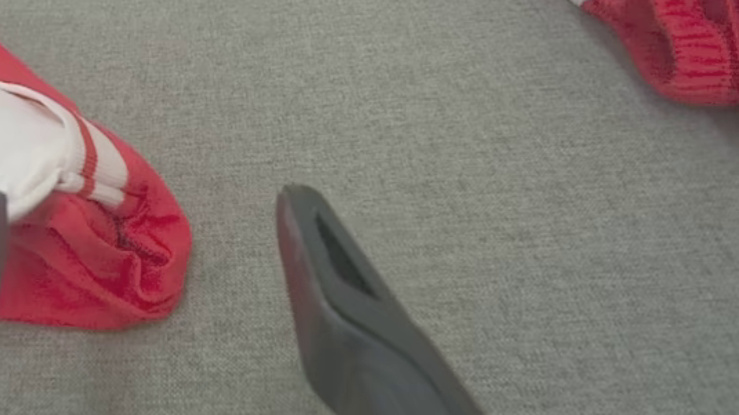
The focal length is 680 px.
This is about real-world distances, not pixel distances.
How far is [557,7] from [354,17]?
0.237ft

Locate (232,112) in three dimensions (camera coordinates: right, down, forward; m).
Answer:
(-0.045, -0.032, 0.225)

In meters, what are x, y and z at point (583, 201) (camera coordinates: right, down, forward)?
(0.056, -0.002, 0.209)

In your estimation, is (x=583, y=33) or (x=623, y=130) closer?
(x=623, y=130)

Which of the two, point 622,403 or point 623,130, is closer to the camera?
point 622,403

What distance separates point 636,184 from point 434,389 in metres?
0.152

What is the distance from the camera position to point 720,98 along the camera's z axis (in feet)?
0.736

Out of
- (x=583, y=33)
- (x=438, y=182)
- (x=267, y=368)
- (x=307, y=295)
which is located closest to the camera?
(x=307, y=295)

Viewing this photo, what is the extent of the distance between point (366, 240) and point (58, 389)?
91mm

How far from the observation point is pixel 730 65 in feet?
0.720

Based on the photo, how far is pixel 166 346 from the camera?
16.6 cm

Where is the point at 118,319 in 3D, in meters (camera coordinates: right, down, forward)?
(-0.063, 0.029, 0.166)

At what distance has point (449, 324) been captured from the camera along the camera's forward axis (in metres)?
0.179

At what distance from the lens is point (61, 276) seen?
0.158 m

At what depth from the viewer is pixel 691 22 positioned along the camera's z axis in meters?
0.223

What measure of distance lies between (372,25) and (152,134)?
0.314 ft

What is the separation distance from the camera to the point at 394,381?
79mm

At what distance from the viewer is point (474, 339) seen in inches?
6.99

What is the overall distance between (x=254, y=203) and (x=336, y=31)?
0.300 feet

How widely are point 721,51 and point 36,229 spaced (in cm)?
19.5

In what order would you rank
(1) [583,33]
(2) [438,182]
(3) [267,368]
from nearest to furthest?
(3) [267,368]
(2) [438,182]
(1) [583,33]

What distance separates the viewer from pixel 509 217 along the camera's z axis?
0.203 meters
